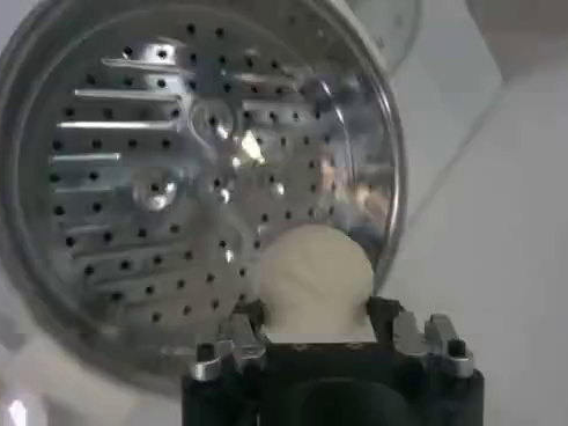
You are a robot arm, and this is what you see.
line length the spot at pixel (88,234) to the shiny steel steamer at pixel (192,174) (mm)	89
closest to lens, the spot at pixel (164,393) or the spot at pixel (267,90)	spot at pixel (164,393)
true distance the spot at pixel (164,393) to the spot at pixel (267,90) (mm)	255
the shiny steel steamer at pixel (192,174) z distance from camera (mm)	314
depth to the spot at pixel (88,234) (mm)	281
